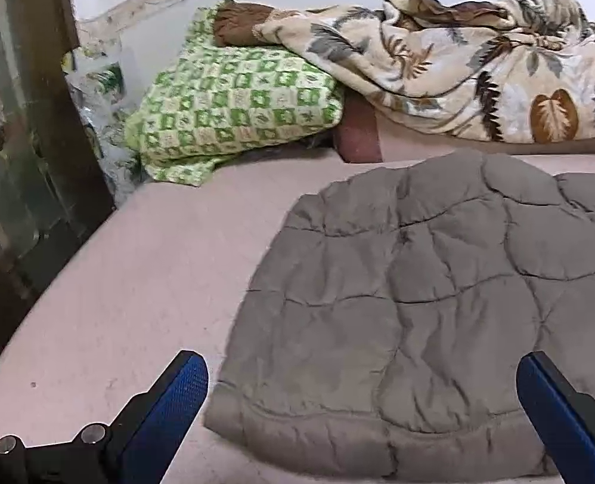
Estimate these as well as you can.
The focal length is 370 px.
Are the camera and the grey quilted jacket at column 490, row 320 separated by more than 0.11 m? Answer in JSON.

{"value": true}

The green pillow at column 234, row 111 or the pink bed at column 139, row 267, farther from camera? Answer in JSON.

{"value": "green pillow"}

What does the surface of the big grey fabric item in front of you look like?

It is quilted, with wavy stitched lines dividing it into puffy sections.

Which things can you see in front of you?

I can see a grey quilted item, a green and white pillow, a patterned blanket and a pink bed-like surface, with my two gripper fingers at the edges.

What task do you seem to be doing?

I seem to be handling or folding the grey quilted item spread out in front of me, though I'm not gripping it yet.

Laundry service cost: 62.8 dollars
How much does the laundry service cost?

62.8 dollars

